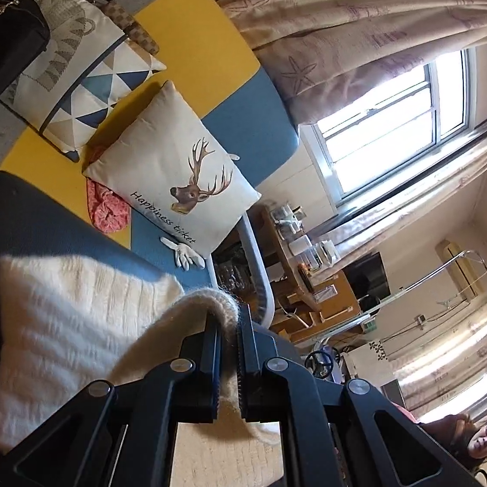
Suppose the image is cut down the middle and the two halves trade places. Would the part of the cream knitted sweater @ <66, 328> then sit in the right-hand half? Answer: Yes.
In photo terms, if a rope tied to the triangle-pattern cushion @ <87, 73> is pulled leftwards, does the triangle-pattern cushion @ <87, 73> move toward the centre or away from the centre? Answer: Away from the centre.
